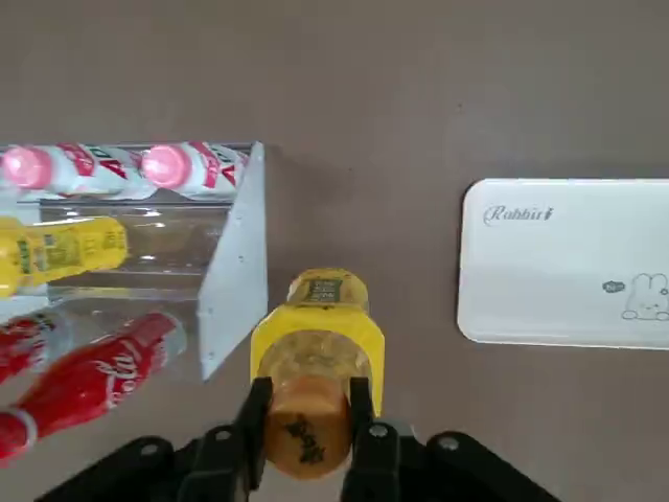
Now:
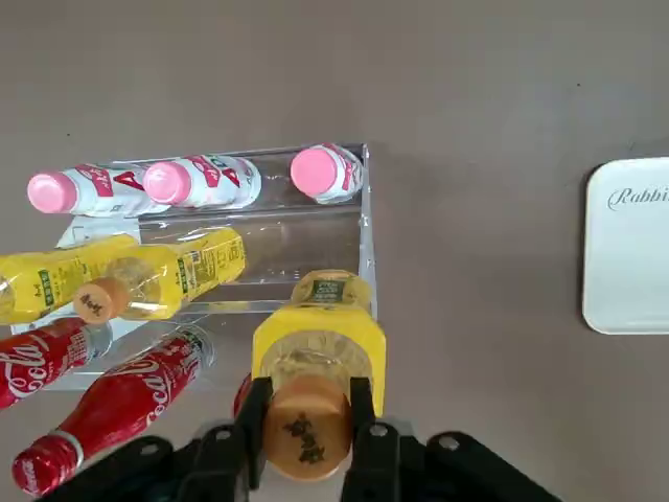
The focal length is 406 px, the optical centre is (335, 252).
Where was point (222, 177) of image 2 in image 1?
[98, 167]
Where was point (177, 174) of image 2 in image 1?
[37, 159]
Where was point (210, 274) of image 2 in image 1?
[71, 259]
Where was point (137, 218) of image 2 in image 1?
[37, 202]
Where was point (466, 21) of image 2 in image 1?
[359, 35]
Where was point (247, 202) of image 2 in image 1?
[141, 194]
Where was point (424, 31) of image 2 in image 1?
[320, 42]
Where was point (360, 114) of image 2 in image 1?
[257, 116]
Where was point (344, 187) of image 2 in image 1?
[208, 185]
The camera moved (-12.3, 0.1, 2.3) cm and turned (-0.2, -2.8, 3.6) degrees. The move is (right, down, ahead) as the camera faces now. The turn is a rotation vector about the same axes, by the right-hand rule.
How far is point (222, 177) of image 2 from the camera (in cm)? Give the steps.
Same point in image 1: (98, 167)
Lens distortion: small
Corrected for the turn = (98, 167) rotated by (0.2, 2.8, -3.6) degrees = (119, 182)
Disparity in x = 119 - 222 = -103 px
Pixels from centre = 119 - 335 = -216 px
Depth = (focal length · move right - pixels from centre · move ahead) / disparity = (406 · (-12.3) - (-216) · 2.3) / (-103) = (-4993.8 - (-496.8)) / (-103) = -4497 / (-103) = 43.7 cm
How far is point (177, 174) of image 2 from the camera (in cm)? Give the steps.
Same point in image 1: (37, 159)
Lens distortion: small
Corrected for the turn = (37, 159) rotated by (0.2, 2.8, -3.6) degrees = (61, 178)
Disparity in x = 61 - 177 = -116 px
Pixels from centre = 61 - 335 = -274 px
Depth = (focal length · move right - pixels from centre · move ahead) / disparity = (406 · (-12.3) - (-274) · 2.3) / (-116) = (-4993.8 - (-630.2)) / (-116) = -4363.6 / (-116) = 37.6 cm
